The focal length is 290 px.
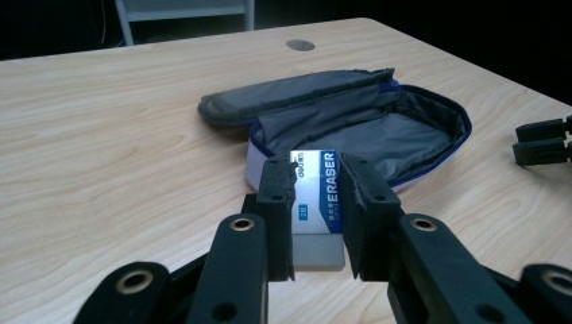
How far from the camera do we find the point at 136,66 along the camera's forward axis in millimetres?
385

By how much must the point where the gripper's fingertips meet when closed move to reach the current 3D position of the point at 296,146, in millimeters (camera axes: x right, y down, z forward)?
(0, -23, 169)

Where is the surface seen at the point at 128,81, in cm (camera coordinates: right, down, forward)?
(-19.2, -9.8, 35.5)

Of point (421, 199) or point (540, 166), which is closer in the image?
point (421, 199)

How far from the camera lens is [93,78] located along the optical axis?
35.2 cm

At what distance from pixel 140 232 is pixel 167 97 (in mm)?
183

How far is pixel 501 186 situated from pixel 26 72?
0.539 m

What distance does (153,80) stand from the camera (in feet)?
1.196

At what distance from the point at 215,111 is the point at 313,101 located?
9.6cm

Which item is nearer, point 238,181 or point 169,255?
point 169,255

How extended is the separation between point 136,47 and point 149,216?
318 mm

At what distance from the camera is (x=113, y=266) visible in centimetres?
18.8

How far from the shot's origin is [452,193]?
268mm

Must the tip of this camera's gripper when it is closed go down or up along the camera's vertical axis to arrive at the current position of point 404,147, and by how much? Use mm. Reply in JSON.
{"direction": "up", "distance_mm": 22}

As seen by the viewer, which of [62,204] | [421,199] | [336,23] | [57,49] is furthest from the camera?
[57,49]

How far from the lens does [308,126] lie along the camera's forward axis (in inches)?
11.54

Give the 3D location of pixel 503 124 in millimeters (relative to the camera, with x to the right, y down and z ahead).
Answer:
(275, -47, 367)

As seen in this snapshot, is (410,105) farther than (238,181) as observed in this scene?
Yes

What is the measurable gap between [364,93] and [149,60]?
0.296 m

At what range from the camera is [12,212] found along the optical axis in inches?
8.23

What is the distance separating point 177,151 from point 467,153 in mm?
301

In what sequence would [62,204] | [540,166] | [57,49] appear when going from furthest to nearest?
[57,49]
[540,166]
[62,204]

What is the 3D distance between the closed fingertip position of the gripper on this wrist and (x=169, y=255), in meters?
0.134

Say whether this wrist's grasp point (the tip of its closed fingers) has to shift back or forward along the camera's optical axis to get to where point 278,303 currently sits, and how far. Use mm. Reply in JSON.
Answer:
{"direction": "forward", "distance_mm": 69}

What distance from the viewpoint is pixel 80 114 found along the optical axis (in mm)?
300

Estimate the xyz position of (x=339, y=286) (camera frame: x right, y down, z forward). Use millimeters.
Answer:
(35, 82, 193)

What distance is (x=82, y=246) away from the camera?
0.642 feet
